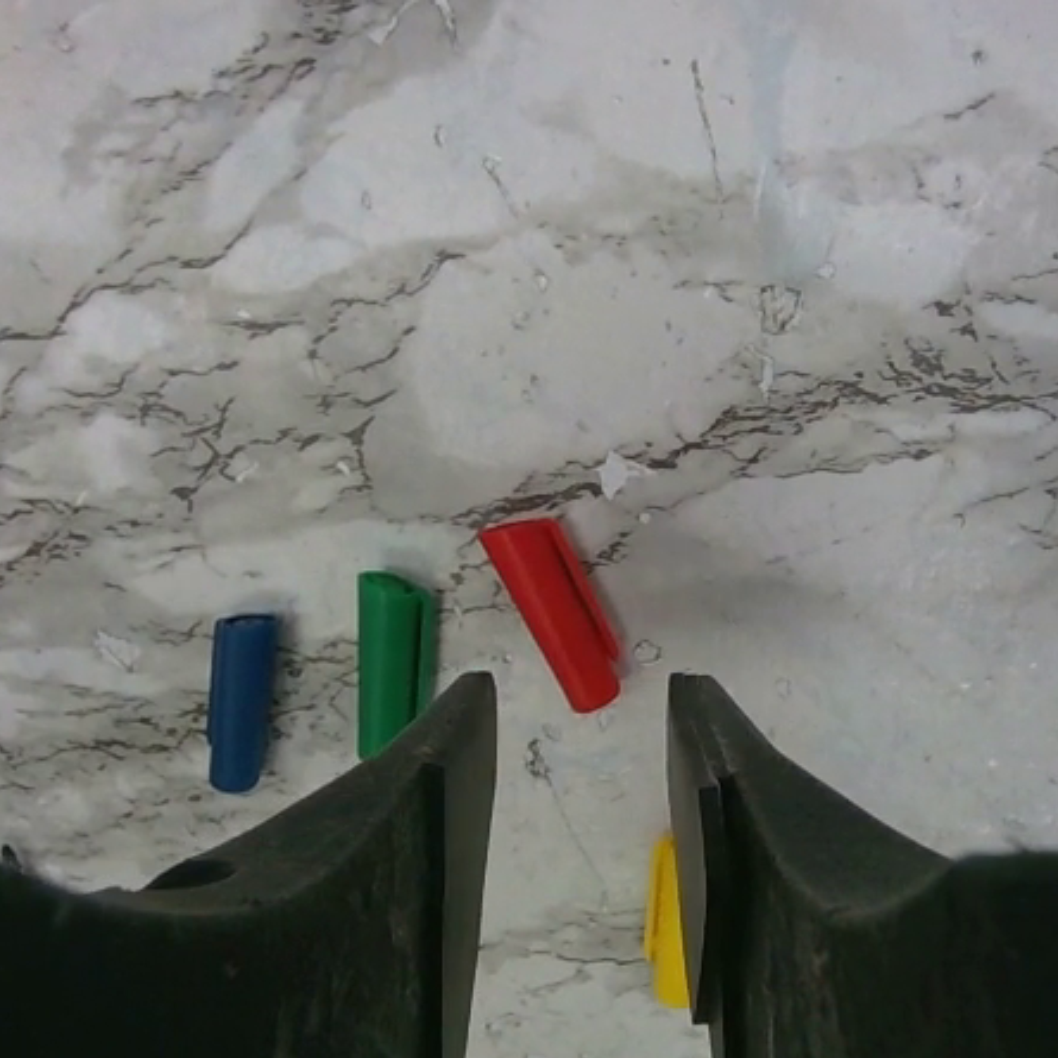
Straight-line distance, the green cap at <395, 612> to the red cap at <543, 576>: 0.032 meters.
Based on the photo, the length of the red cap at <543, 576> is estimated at 0.040 meters.
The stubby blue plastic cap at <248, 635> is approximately 0.012 meters in width.
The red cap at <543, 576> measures 0.014 meters across.
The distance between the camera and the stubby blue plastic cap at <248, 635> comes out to 0.194 meters.
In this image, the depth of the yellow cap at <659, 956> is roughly 0.205 meters.
